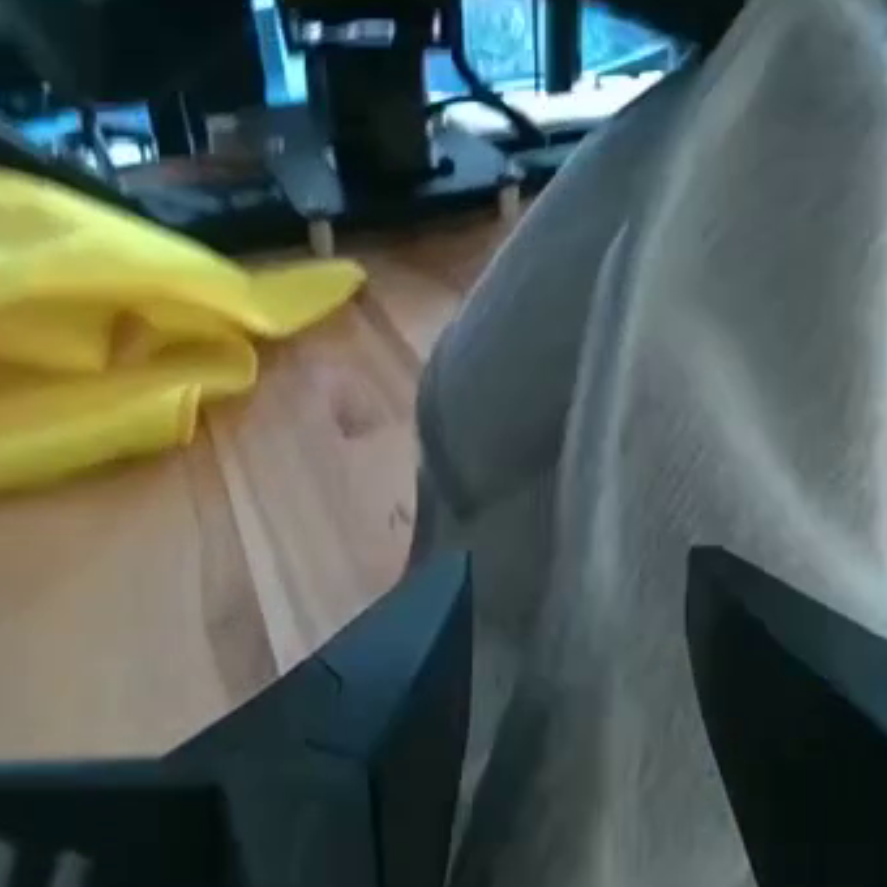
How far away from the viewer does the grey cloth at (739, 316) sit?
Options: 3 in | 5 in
5 in

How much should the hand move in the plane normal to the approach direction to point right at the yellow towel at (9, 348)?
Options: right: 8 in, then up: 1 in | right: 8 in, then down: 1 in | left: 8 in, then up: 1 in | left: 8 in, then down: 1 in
left: 8 in, then down: 1 in

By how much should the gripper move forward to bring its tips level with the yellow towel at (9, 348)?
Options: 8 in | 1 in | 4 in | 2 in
8 in

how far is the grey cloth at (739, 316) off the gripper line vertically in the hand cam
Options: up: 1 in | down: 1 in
up: 1 in

